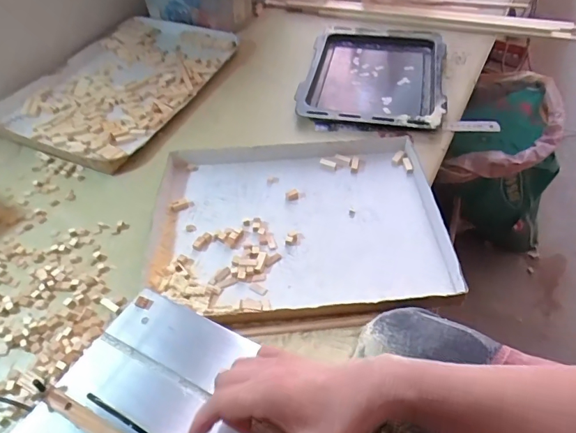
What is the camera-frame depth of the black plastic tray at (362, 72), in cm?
90.6
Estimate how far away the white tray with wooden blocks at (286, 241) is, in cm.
63.2
